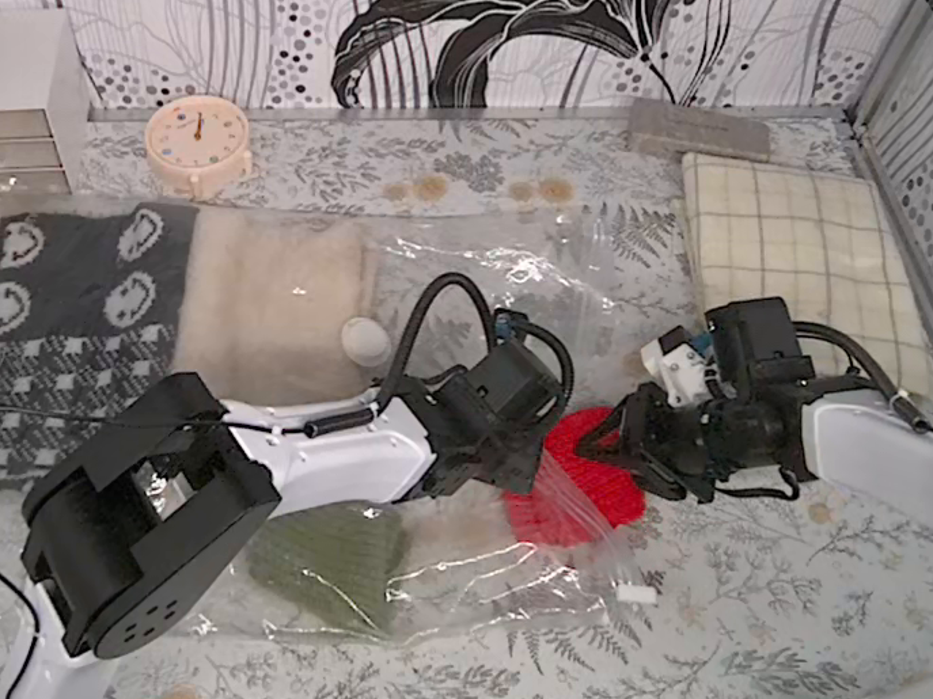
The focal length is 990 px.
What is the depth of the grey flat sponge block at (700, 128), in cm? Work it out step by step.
Edges: (628, 121), (771, 136)
Real size: about 17.0 cm
Size in pixels = sqrt((771 - 628)^2 + (136 - 121)^2) = 144 px
Depth = focal length * real size / size in pixels = 990 * 17.0 / 144 = 116.9 cm
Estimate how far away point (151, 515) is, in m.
0.54
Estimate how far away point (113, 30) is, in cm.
117.8
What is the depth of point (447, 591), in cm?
86.1
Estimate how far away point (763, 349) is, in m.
0.76
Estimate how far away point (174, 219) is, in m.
1.06
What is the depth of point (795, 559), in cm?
88.2
